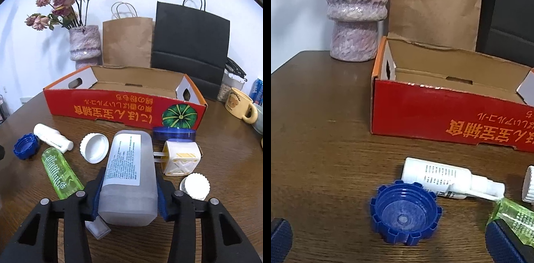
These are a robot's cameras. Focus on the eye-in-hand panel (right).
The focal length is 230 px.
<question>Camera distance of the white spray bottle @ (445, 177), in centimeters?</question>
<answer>18.7 cm.</answer>
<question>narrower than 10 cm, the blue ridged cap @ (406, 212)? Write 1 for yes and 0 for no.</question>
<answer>1</answer>
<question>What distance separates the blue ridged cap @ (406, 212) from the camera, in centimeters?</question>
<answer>17.4 cm.</answer>
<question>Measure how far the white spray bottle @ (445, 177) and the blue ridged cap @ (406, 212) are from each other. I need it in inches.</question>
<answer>1.7 in.</answer>
